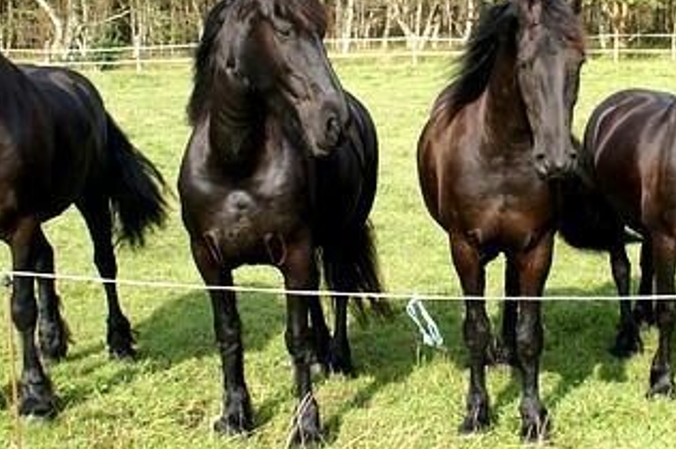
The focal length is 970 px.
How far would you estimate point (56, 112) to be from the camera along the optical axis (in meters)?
6.09

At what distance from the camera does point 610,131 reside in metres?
7.09

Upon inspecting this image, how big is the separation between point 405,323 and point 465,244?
7.75 ft

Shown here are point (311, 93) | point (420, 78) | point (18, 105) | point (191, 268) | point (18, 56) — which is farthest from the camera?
point (18, 56)

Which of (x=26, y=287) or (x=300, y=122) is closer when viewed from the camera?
(x=300, y=122)

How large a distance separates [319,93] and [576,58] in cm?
119

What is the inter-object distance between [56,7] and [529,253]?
42.1 metres

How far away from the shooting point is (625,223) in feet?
23.1

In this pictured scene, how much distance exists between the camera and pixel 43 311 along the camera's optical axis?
6.77 metres

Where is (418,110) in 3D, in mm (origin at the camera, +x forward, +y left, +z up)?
(20099, -1671, 2386)

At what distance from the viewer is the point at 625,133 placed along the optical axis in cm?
671

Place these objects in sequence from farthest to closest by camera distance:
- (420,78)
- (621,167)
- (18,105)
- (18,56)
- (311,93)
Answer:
(18,56) → (420,78) → (621,167) → (18,105) → (311,93)

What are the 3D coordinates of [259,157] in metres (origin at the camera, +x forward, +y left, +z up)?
(4.98, 0.39, 0.34)

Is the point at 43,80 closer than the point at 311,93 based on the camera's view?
No

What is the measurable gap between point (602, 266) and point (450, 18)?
117 feet

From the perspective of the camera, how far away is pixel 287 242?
5.10 m

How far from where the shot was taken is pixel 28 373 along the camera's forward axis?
5650mm

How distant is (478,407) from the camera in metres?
5.23

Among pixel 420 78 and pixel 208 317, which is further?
pixel 420 78

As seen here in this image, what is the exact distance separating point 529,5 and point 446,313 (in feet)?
12.3

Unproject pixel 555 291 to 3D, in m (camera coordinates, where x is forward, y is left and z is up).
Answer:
(8.41, -1.90, -0.59)

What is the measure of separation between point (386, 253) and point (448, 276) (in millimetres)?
1106

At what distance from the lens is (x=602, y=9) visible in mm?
37329
